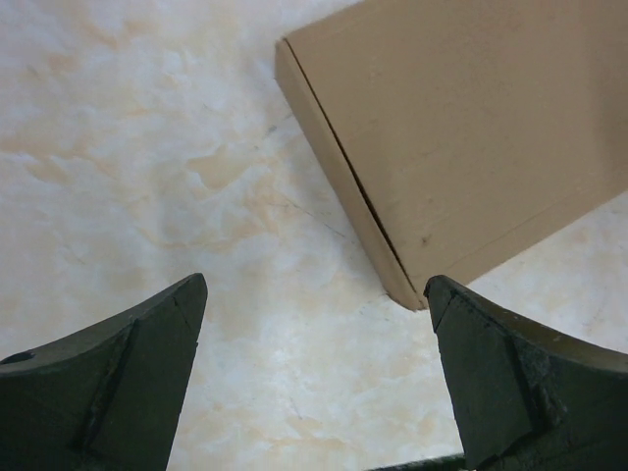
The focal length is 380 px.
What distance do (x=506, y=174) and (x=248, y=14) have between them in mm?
208

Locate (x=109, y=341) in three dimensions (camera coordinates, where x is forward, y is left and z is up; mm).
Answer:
(85, 47, -24)

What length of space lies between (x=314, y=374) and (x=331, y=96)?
19.7 cm

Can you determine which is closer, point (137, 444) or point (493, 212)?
point (137, 444)

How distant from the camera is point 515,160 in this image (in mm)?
236

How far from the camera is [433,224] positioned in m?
0.231

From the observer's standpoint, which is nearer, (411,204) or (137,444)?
(137,444)

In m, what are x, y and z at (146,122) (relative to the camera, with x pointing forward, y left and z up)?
(0.265, 0.120, 0.079)

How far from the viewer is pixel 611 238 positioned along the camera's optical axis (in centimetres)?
32.0

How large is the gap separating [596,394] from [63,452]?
0.093 m

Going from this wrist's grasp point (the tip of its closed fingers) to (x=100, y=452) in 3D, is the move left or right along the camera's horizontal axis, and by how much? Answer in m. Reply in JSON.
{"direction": "left", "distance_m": 0.046}

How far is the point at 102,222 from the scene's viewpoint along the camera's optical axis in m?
0.263

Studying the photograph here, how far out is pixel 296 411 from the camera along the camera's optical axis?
0.946 feet

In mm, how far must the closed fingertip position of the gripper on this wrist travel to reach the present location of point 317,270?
137

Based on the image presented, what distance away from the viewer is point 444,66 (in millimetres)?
228

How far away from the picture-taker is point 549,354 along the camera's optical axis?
7.5cm

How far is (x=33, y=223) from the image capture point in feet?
0.845

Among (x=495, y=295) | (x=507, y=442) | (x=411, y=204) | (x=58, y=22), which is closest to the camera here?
(x=507, y=442)

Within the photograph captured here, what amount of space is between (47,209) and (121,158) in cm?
6.0

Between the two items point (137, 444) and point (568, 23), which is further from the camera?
point (568, 23)

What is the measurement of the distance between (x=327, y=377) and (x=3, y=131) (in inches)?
11.10

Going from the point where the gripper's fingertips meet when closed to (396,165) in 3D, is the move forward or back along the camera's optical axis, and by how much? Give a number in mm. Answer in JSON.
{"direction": "forward", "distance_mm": 77}

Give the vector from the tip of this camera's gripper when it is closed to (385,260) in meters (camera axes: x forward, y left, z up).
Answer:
(0.090, -0.040, 0.004)

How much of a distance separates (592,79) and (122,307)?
0.348m

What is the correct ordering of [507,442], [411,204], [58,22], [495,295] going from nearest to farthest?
1. [507,442]
2. [411,204]
3. [58,22]
4. [495,295]

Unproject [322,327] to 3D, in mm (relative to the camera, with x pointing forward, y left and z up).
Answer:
(288, -2, -68)

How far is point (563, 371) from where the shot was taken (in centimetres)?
6.8
